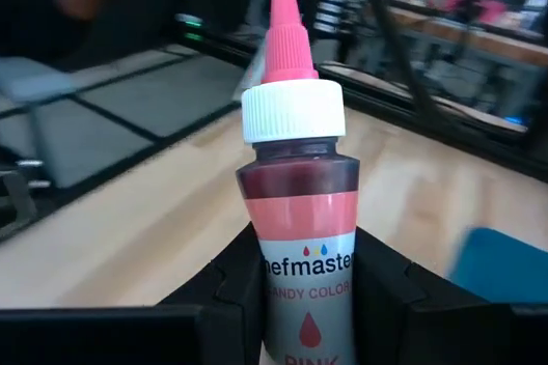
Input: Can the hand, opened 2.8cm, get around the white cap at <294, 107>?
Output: yes
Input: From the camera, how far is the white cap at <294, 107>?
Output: 7.8cm
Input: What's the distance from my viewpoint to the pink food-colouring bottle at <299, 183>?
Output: 7.6cm
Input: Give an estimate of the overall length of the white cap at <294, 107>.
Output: 2.5cm
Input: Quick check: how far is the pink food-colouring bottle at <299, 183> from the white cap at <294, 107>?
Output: 1.8cm
